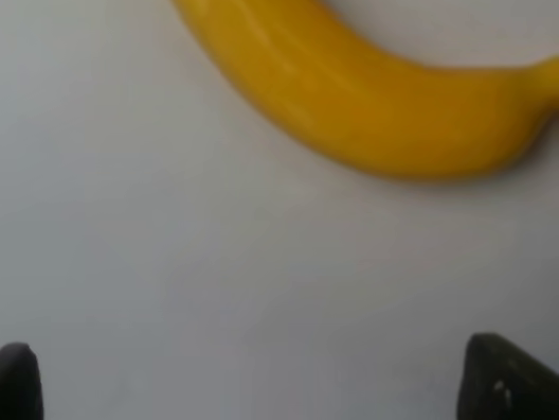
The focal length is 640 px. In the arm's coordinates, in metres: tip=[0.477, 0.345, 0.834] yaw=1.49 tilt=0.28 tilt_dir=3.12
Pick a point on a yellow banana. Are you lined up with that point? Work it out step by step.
Yellow banana: at (385, 114)
Going straight down, the gripper lands at: (239, 250)
Gap right in the picture ≈ 0.045 m
Gap up in the picture ≈ 0.050 m
Picture right, in the arm's axes = (cos(yaw), sin(yaw)) = (cos(1.49), sin(1.49)) = (0.081, 0.997)
Picture up, in the arm's axes = (-sin(yaw), cos(yaw)) = (-0.997, 0.081)
Move = gap right × picture right + gap up × picture up = 0.045 × (0.081, 0.997) + 0.050 × (-0.997, 0.081) = (-0.046, 0.049) m
Target = tip + move = (0.477, 0.345) + (-0.046, 0.049) = (0.431, 0.394) m
Length of the move = √((-0.046)² + 0.049²) = 0.067 m
Lined up (within 0.02 m)? 0.067 ≥ 0.02, so no
